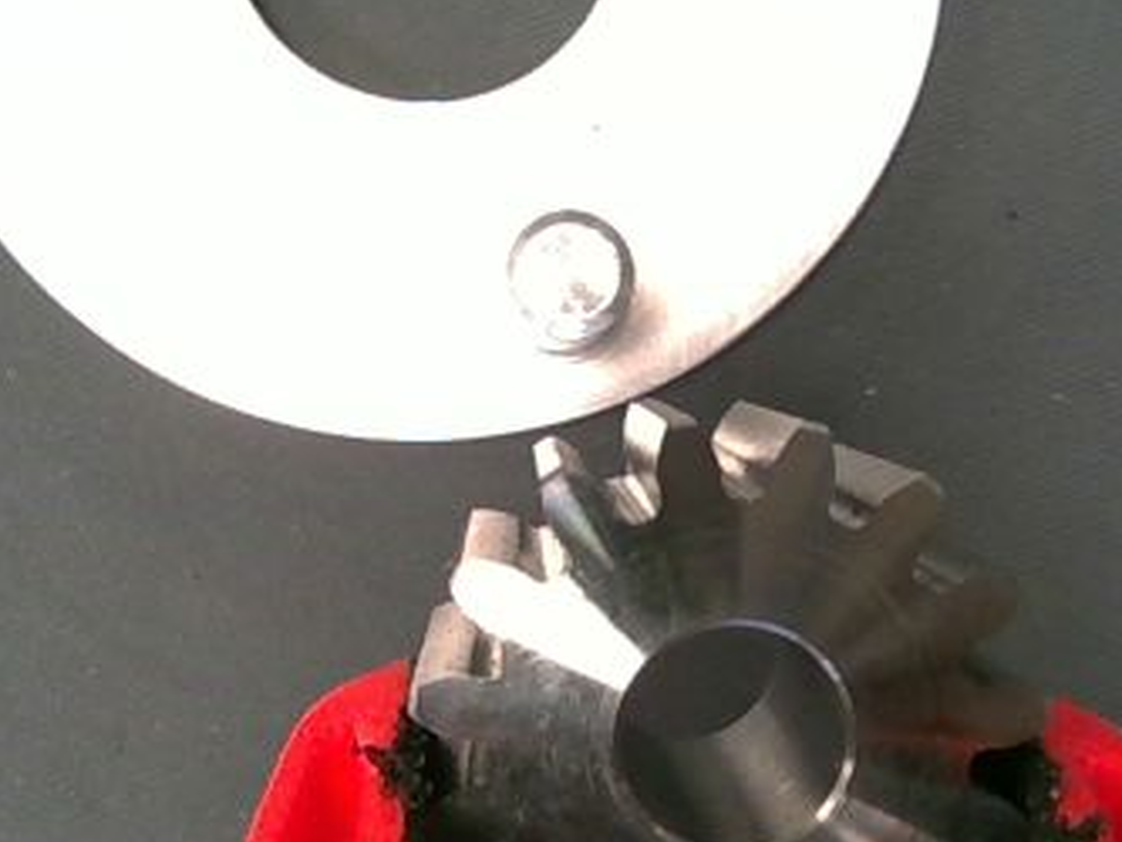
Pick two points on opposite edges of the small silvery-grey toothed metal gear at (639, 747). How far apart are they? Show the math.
Actual size ≈ 3.7 cm
Opposite edges: (449, 808), (982, 638)
Size in the image = √((982 − 449)² + (808 − 638)²) = 559 px
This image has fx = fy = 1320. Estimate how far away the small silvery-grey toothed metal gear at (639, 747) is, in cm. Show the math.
Distance = focal length × actual size / size in the image = 1320 × 3.7 / 559 = 8.7 cm
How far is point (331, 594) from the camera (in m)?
0.172
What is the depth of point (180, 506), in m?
0.172
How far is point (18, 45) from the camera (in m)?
0.168
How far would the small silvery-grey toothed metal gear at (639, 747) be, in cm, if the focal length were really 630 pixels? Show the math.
Distance = focal length × actual size / size in the image = 630 × 3.7 / 559 = 4.2 cm
